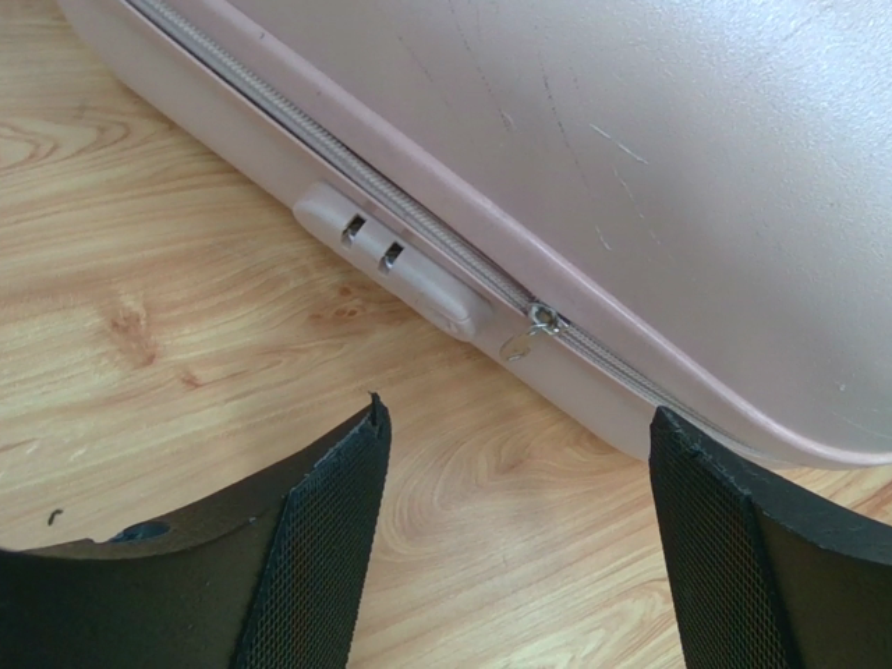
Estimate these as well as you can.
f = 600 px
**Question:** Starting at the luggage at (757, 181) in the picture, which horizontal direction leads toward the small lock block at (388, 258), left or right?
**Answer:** left

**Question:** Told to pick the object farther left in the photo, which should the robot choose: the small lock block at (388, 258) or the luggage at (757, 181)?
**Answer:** the small lock block

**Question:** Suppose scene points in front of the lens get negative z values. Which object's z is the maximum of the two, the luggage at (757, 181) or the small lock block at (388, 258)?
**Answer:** the luggage

